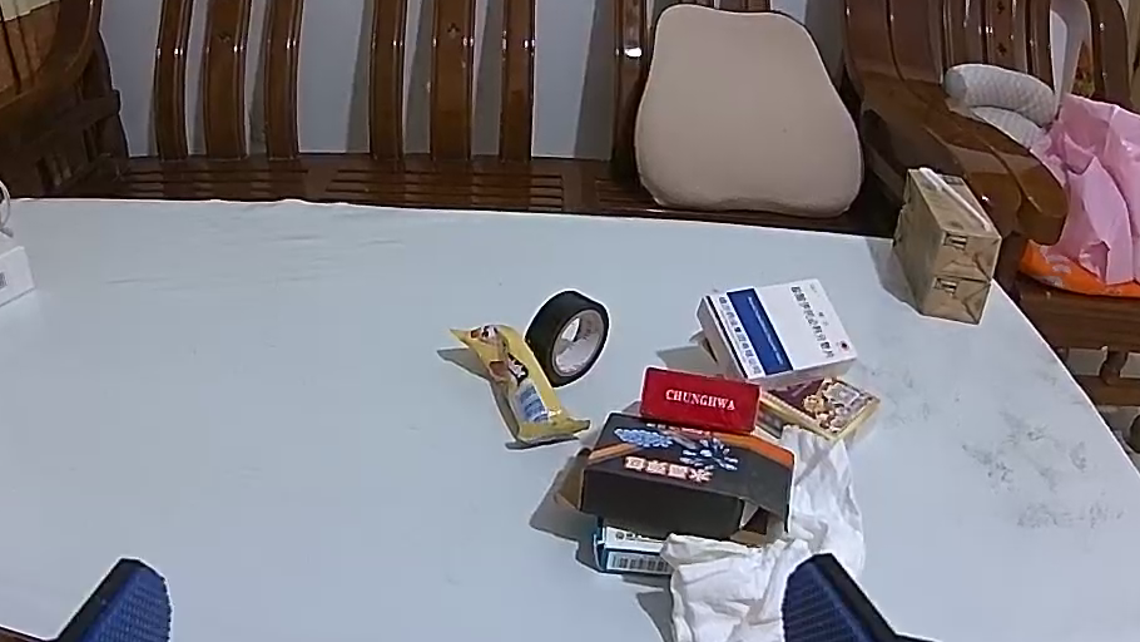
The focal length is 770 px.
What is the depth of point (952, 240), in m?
0.485
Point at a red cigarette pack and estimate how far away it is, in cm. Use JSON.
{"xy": [672, 394], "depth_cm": 34.4}
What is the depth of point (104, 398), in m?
0.445
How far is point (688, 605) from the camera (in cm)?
29.5
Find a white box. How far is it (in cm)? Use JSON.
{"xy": [777, 332], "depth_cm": 41.9}
